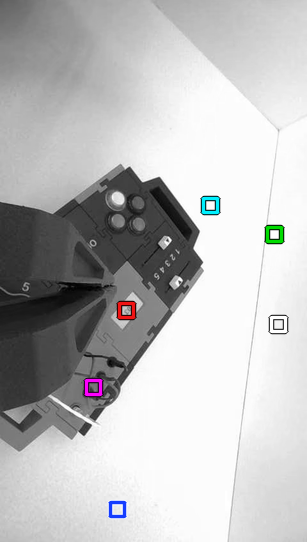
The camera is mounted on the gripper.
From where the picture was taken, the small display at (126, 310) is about 37 centimeters away.
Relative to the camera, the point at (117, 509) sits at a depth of 40 centimeters.
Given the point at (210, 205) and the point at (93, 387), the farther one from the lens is the point at (210, 205).
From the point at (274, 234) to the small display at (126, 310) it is 50 centimeters.
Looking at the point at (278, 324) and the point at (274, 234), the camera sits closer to the point at (278, 324).
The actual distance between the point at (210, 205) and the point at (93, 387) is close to 46 centimeters.
